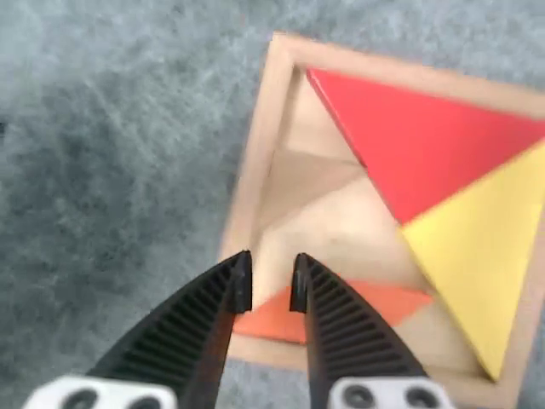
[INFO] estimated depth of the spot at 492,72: 5.8in
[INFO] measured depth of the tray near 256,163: 5.7in
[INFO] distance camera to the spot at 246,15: 5.7in
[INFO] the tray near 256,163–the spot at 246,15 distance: 2.2in
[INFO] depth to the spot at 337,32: 5.7in
